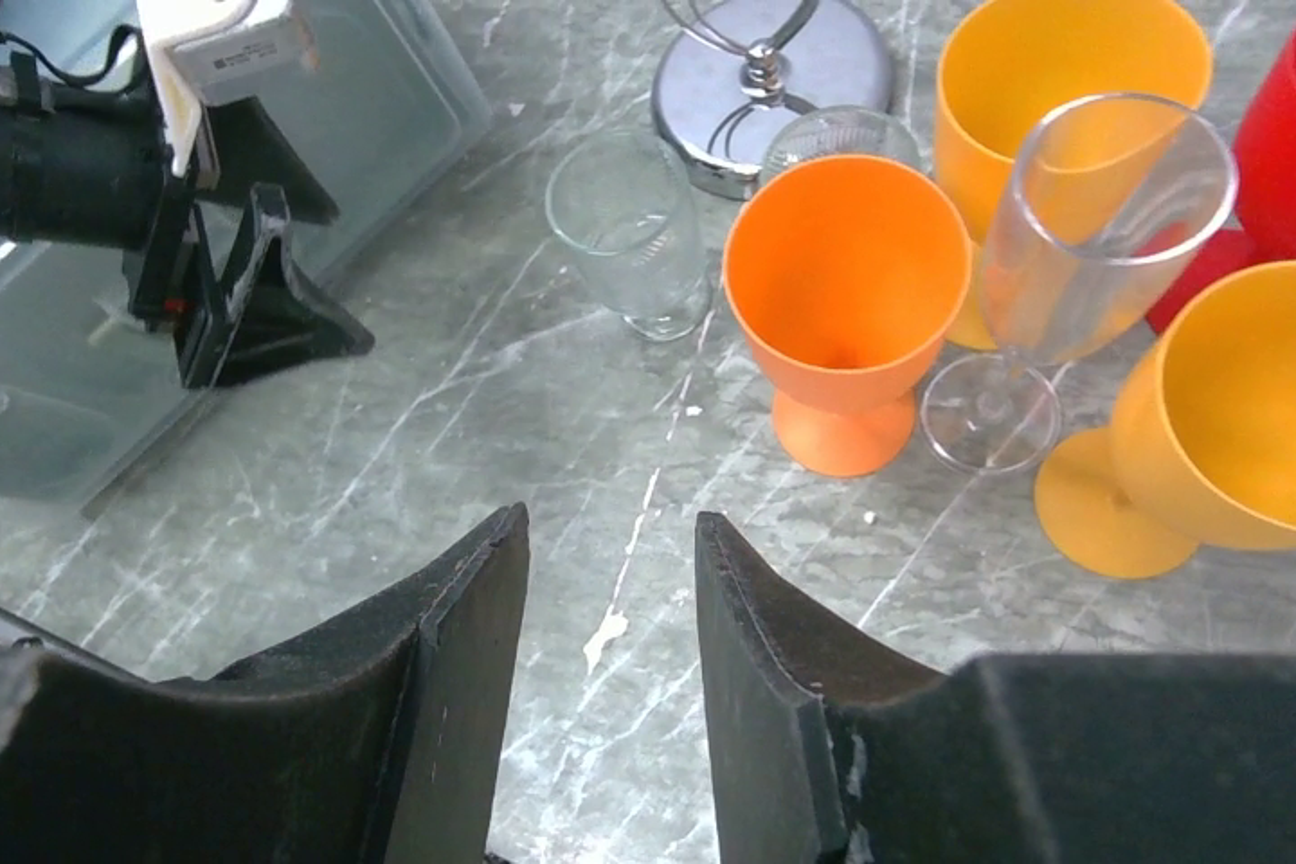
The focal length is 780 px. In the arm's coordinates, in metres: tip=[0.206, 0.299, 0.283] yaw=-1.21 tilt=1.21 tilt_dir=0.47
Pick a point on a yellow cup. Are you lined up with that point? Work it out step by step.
Yellow cup: at (1235, 463)
Going straight down, the gripper lands at: (780, 629)
Error right in the picture ≈ 0.185 m
Error up in the picture ≈ 0.052 m
Picture right, in the arm's axes = (cos(yaw), sin(yaw)) = (cos(-1.21), sin(-1.21)) = (0.353, -0.936)
Picture up, in the arm's axes = (-sin(yaw), cos(yaw)) = (0.936, 0.353)
Move = error right · picture right + error up · picture up = 0.185 · (0.353, -0.936) + 0.052 · (0.936, 0.353) = (0.114, -0.155) m
New position = tip + move = (0.206, 0.299) + (0.114, -0.155) = (0.320, 0.144) m
Length of the move = √(0.114² + (-0.155)²) = 0.192 m
Lined up (within 0.02 m)? 0.192 ≥ 0.02, so no
